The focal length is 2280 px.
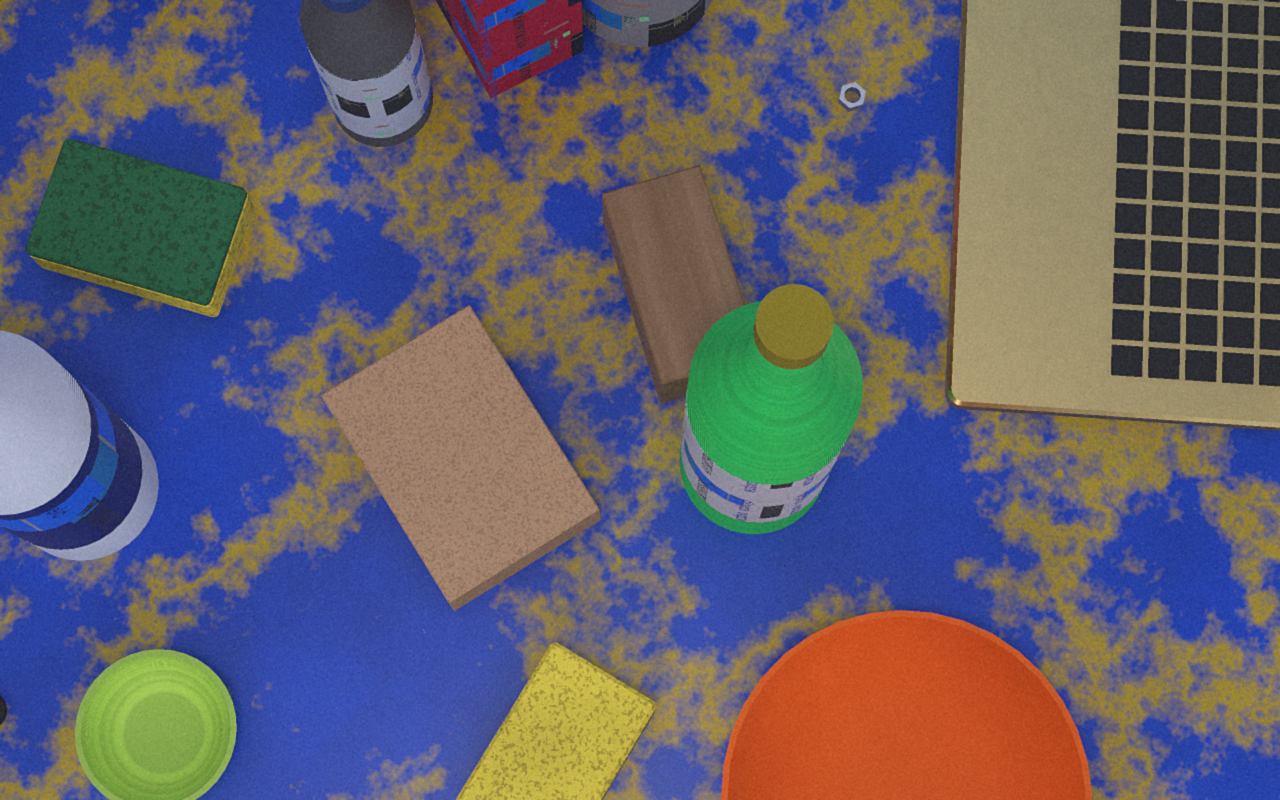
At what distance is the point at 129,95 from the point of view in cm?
121.2

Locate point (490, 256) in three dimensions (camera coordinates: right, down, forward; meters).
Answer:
(-0.078, -0.075, 1.195)

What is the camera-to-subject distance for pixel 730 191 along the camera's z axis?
3.946 ft

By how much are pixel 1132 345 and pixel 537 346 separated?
0.31m

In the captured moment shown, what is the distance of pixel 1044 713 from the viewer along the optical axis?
1.12 m

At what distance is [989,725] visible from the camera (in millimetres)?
1136

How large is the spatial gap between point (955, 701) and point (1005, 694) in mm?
27

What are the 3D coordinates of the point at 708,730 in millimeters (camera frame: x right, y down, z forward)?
(34, 166, 1145)

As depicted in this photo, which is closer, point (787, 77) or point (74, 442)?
point (74, 442)

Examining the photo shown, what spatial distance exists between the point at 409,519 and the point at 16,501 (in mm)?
209

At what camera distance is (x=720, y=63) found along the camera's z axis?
1217 millimetres

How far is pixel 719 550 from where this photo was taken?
1.16 meters

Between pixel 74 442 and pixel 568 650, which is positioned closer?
pixel 74 442

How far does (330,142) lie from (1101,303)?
412mm

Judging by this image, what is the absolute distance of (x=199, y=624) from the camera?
3.789 ft

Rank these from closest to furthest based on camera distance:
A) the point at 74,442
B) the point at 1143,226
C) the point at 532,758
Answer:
the point at 74,442
the point at 532,758
the point at 1143,226

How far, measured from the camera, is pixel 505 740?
1.11 meters
